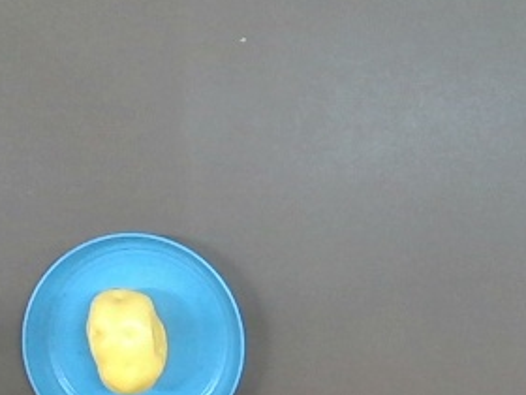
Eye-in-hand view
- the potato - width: 6.4 centimeters.
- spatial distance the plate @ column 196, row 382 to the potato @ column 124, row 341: 8.4 centimeters.
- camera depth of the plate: 65.4 centimeters.
